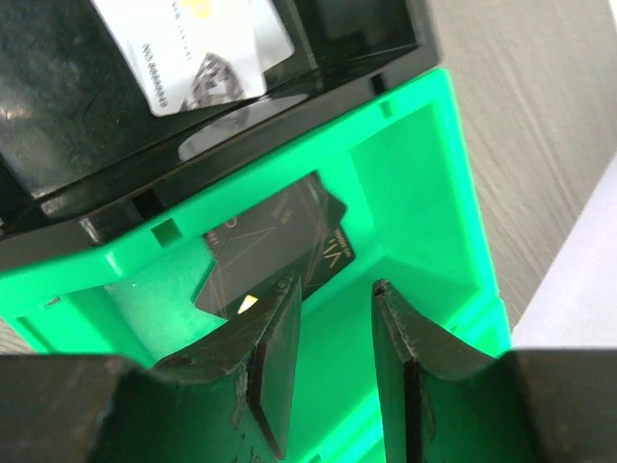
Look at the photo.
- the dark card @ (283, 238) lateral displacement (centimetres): 3 left
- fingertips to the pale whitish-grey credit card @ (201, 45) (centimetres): 12
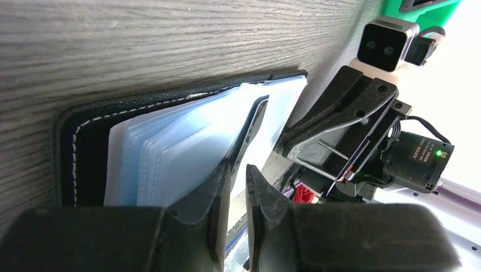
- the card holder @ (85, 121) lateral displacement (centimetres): 3 left
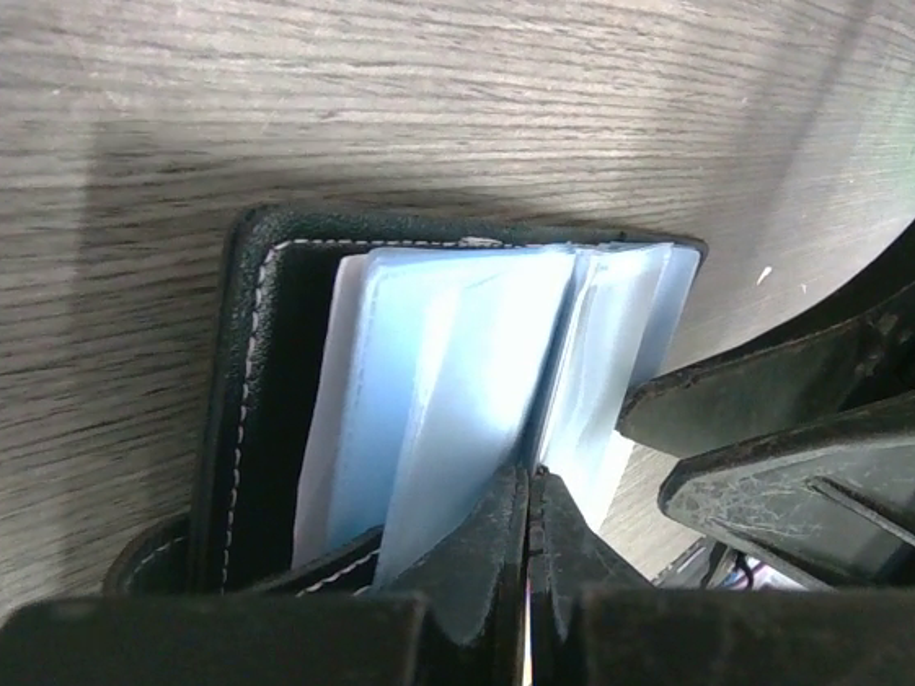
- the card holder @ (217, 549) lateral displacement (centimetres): 5 left
